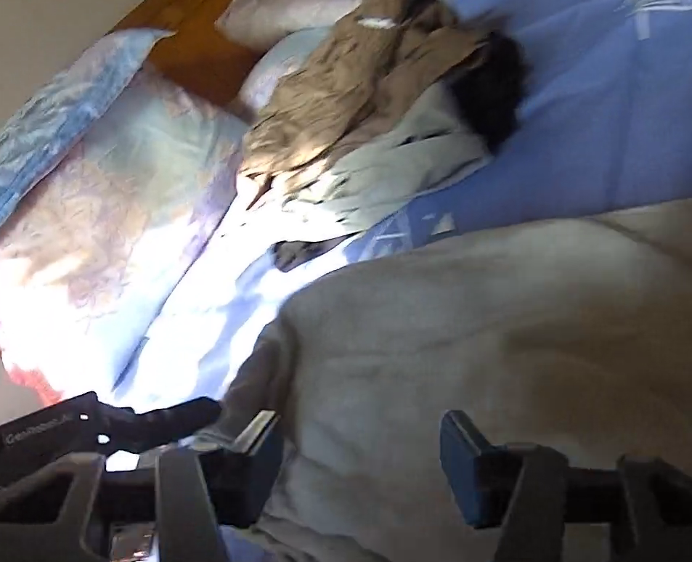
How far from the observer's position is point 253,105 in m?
1.117

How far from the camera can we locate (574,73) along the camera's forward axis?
439 millimetres

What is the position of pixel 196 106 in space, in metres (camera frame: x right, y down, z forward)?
(-0.294, -0.343, 1.003)

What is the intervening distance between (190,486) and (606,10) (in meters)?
0.579

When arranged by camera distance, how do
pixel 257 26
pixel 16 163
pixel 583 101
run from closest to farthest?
1. pixel 583 101
2. pixel 16 163
3. pixel 257 26

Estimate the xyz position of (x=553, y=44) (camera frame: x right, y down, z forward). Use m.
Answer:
(0.214, -0.248, 0.499)

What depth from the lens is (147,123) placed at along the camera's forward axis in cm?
94.1

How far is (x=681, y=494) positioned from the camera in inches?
2.82

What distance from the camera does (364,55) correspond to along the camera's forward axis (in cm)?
49.2

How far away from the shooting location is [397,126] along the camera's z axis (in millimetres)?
465

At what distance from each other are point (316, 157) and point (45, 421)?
0.391 m

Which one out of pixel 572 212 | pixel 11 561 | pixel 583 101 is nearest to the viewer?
pixel 11 561

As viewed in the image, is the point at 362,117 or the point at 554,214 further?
the point at 362,117

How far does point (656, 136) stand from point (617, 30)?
0.606ft

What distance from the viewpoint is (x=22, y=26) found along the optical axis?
3.758 feet

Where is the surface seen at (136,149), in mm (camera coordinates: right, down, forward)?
(-380, -239, 917)

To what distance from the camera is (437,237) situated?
1.433 feet

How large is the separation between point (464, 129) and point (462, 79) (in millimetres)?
49

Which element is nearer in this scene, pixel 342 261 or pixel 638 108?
pixel 638 108

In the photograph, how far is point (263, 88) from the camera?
1.083m

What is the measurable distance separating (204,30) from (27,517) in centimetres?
149.8

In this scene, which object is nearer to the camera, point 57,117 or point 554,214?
point 554,214

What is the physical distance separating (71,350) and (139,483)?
816 mm
